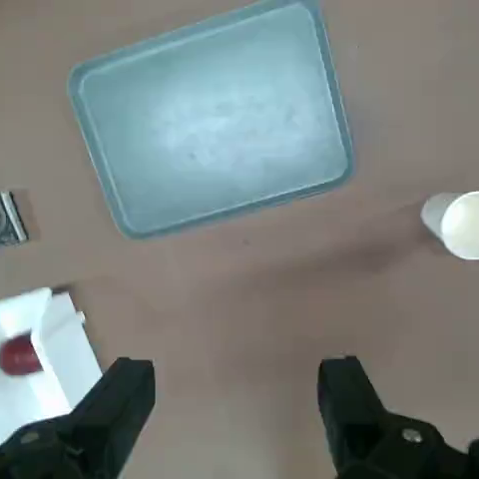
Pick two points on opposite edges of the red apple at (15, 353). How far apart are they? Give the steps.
True span ≈ 5.4 cm
Edges: (10, 340), (23, 375)
Span in pixels = √((23 − 10)² + (375 − 340)²) = 37 px
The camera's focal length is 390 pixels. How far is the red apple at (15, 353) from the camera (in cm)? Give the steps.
Distance = focal length × true span ÷ span in pixels = 390 × 5.4 ÷ 37 = 56.9 cm
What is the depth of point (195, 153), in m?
0.537
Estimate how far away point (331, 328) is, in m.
0.582
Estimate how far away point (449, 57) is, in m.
0.492
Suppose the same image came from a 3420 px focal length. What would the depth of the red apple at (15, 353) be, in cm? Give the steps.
Distance = focal length × true span ÷ span in pixels = 3420 × 5.4 ÷ 37 = 499.1 cm
